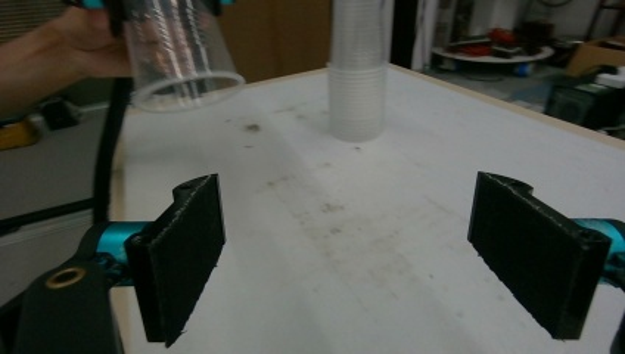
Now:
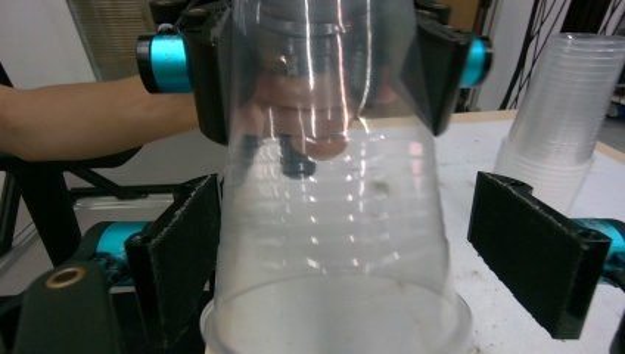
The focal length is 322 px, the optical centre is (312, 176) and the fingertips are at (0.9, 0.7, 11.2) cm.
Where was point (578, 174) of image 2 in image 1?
[379, 75]
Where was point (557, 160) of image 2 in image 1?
[363, 66]
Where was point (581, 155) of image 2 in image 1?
[377, 60]
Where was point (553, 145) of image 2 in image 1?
[358, 56]
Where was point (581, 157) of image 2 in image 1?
[377, 61]
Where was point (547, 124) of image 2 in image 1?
[350, 41]
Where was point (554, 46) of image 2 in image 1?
out of view
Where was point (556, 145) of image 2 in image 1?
[360, 55]
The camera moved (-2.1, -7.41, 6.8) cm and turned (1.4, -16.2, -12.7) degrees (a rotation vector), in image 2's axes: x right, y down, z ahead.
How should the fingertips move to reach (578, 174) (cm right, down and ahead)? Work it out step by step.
Match in image 1: (379, 75)
Lens distortion: small
With the camera's turn undone = (379, 75) rotated by (-1.4, 16.2, 12.7) degrees = (504, 102)
Disparity in x = 504 - 578 = -74 px
Pixels from centre = 504 - 312 = 192 px
Depth = (focal length * move right - pixels from centre * move ahead) / disparity = (322 * (-2.1) - 192 * 6.8) / (-74) = (-676.2 - 1305.6) / (-74) = -1981.8 / (-74) = 26.8 cm
Right of the camera: about 22.5 cm
Down from the camera: about -0.1 cm
Offset = (right, down, depth) - fingertips = (22.5, -0.1, 26.8) - (0.9, 0.7, 11.2) = (21.6, -0.8, 15.6) cm
If I closed now, would that point be between the fingertips? no
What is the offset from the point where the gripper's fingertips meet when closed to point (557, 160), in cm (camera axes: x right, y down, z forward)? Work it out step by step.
Match in image 1: (363, 66)
Lens distortion: small
With the camera's turn undone = (363, 66) rotated by (-1.4, 16.2, 12.7) degrees = (487, 90)
Disparity in x = 487 - 557 = -70 px
Pixels from centre = 487 - 312 = 175 px
Depth = (focal length * move right - pixels from centre * move ahead) / disparity = (322 * (-2.1) - 175 * 6.8) / (-70) = (-676.2 - 1190) / (-70) = -1866.2 / (-70) = 26.7 cm
Right of the camera: about 20.6 cm
Down from the camera: about -1.4 cm
Offset = (right, down, depth) - fingertips = (20.6, -1.4, 26.7) - (0.9, 0.7, 11.2) = (19.7, -2.1, 15.5) cm
If I closed now, would that point be between the fingertips? no
